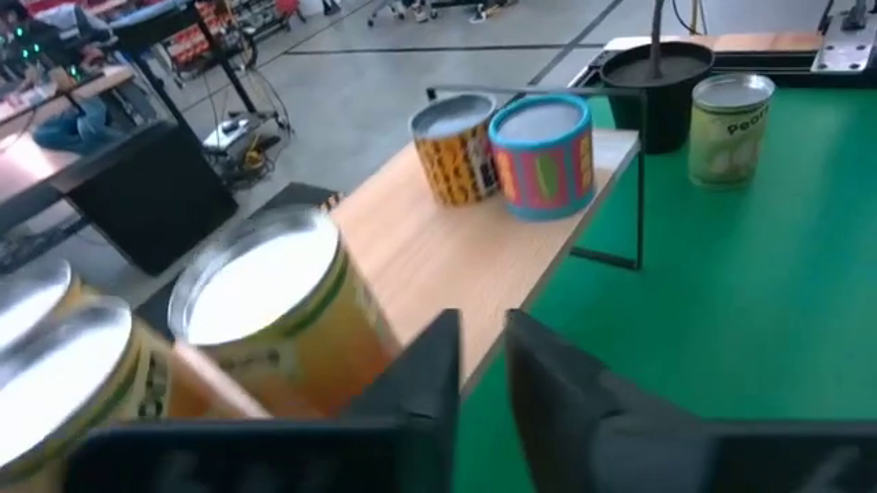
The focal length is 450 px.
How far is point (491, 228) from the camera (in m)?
0.301
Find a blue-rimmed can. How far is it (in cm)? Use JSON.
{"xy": [540, 129], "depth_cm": 27.2}
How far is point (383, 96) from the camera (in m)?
3.282
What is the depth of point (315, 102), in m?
3.551
